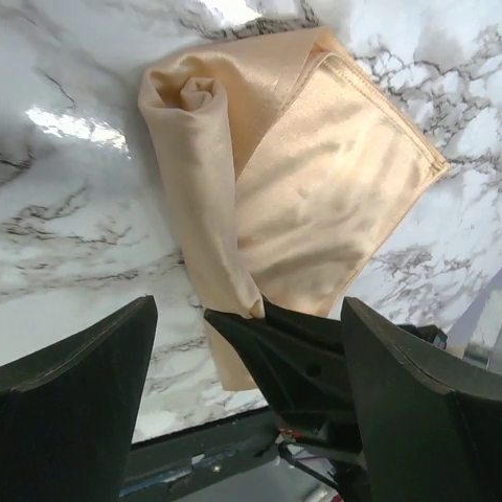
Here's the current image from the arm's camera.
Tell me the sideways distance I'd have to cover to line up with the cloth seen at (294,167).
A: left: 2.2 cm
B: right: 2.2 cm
B
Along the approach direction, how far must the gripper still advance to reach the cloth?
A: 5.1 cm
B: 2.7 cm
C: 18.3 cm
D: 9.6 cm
D
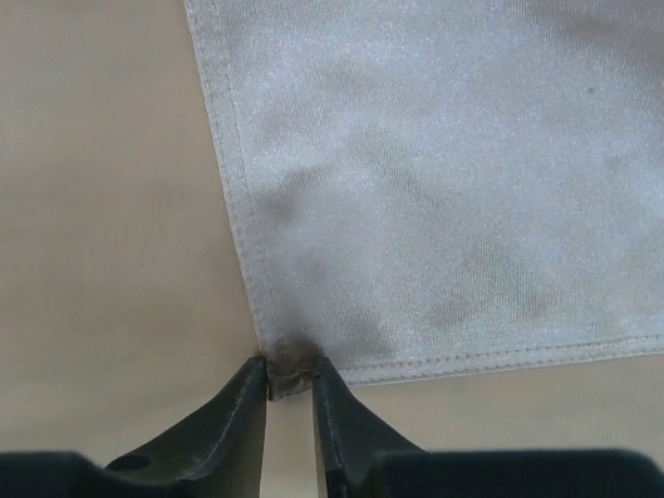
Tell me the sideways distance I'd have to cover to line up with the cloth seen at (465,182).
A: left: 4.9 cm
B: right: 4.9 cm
B
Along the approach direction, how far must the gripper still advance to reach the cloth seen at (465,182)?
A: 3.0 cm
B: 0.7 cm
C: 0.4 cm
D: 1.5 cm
A
